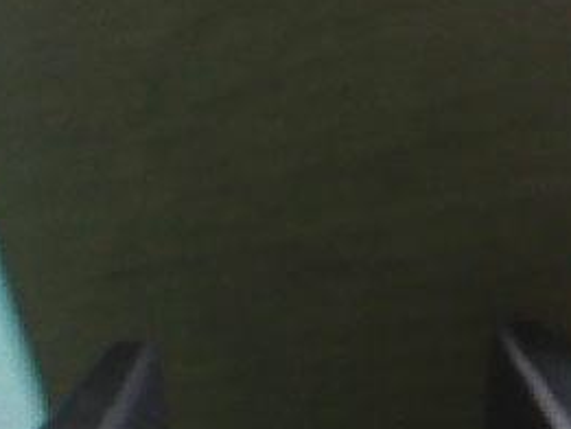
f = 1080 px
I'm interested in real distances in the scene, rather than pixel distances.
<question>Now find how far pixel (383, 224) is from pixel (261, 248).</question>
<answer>about 0.8 inches</answer>
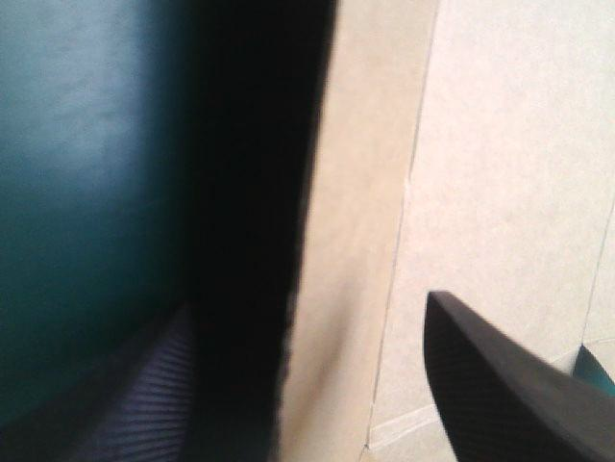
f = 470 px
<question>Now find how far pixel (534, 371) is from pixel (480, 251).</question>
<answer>about 5.9 inches</answer>
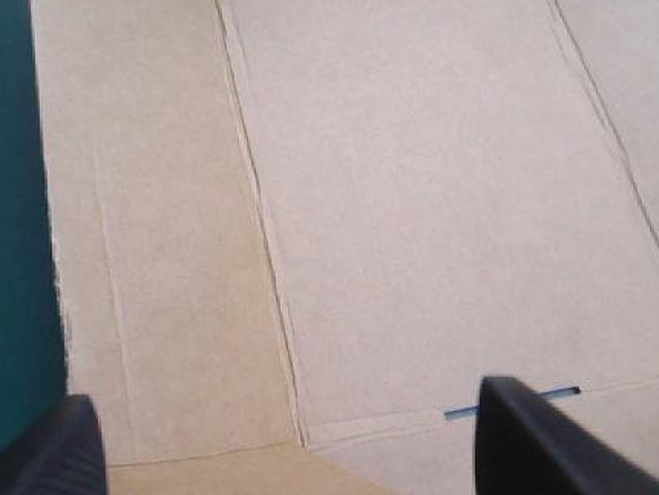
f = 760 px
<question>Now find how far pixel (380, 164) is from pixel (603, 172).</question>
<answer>about 4.2 inches</answer>
